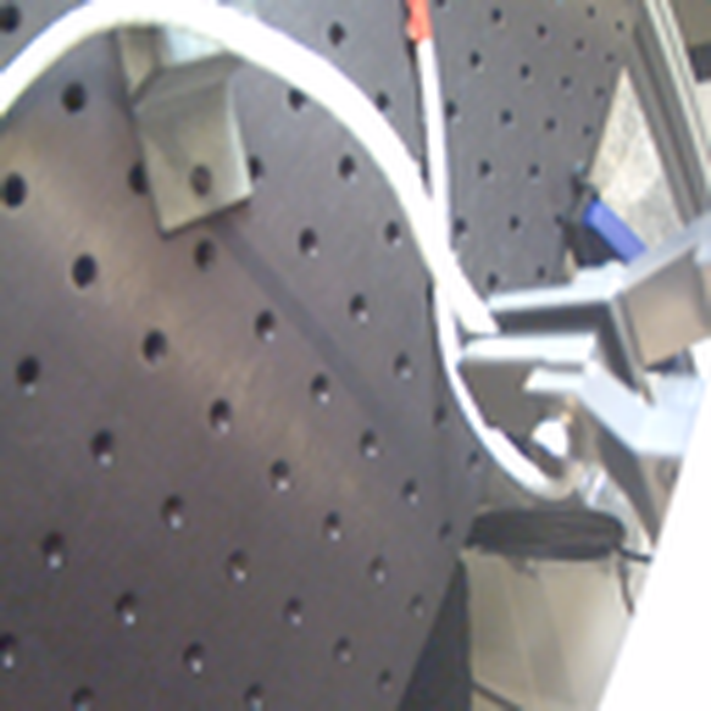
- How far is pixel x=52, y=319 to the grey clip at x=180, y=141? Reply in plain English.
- Straight line: 4.9 cm.
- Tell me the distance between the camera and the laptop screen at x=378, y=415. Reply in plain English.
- I can't spot any laptop screen.
